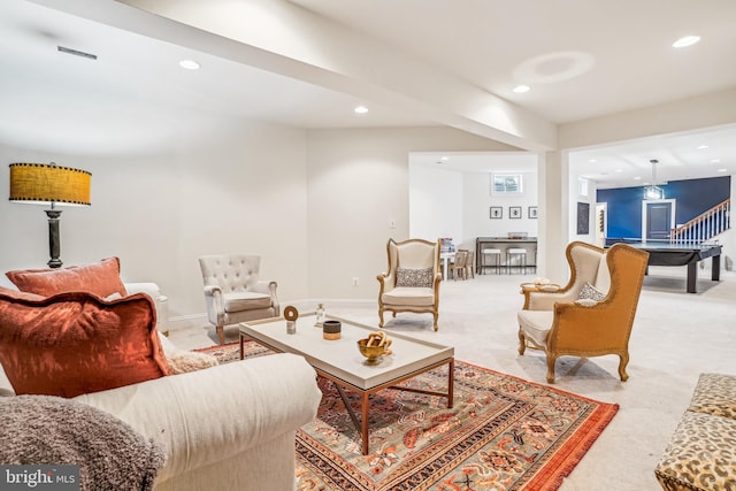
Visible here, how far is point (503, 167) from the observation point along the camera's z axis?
363 inches

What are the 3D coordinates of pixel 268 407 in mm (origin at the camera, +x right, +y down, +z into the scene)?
(-315, 514, 1182)

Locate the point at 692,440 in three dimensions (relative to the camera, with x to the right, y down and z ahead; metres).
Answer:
(1.10, 0.66, 1.26)

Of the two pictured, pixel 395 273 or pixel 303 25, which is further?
pixel 395 273

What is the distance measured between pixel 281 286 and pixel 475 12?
4.18 metres

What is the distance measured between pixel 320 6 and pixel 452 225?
797 centimetres

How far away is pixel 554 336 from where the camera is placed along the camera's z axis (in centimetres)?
276

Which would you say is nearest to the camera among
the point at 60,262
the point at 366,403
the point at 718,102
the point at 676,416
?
the point at 366,403

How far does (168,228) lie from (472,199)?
26.0ft

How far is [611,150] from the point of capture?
23.0ft

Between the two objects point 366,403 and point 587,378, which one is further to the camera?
point 587,378

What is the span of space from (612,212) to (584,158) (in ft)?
21.2

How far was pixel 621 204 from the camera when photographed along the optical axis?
12.8 metres

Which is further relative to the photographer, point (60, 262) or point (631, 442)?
point (60, 262)

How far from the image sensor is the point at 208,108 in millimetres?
4625

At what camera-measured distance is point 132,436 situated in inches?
33.6

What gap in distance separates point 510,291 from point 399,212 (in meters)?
2.86

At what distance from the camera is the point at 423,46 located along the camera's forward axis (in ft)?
10.0

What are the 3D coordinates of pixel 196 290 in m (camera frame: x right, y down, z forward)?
(-2.16, 0.56, 4.70)

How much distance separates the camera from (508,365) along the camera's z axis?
10.3 ft

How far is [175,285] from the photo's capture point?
14.9 ft

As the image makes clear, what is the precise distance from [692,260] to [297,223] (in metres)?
6.80

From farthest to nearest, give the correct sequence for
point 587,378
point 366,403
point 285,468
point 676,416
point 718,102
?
point 718,102 → point 587,378 → point 676,416 → point 366,403 → point 285,468
